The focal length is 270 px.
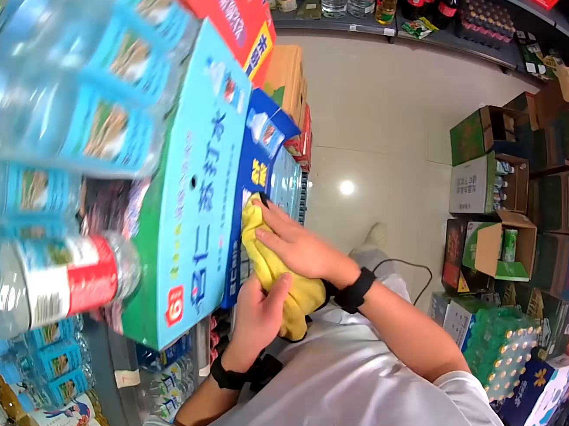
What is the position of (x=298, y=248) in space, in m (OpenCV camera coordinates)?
(0.020, 0.050, 0.371)

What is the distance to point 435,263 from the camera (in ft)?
4.27

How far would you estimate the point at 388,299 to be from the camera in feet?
1.11

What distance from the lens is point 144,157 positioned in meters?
0.19

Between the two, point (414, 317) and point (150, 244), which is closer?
point (150, 244)

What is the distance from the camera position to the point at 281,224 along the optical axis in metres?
0.40

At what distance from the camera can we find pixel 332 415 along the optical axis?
216 millimetres

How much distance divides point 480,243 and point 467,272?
0.38 meters

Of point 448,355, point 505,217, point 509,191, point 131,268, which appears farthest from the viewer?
point 509,191

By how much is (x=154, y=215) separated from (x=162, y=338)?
121 mm

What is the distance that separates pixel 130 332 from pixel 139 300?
0.05 meters

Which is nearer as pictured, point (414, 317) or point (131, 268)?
point (131, 268)

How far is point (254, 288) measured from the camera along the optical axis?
34.7 cm

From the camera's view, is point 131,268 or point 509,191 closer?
point 131,268

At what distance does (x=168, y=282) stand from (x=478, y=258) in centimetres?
98.4

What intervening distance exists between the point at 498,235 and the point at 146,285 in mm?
1052

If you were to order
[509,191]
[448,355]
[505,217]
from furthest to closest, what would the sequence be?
1. [509,191]
2. [505,217]
3. [448,355]

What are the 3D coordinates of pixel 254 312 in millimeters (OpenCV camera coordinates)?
(-39, 126, 322)

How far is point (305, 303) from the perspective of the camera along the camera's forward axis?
1.222 ft

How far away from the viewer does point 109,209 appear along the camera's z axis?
9.05 inches

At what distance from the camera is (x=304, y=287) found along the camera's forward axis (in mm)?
366

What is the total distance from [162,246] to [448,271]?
54.73 inches

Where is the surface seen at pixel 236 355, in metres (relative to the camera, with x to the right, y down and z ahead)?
(-0.063, 0.187, 0.312)
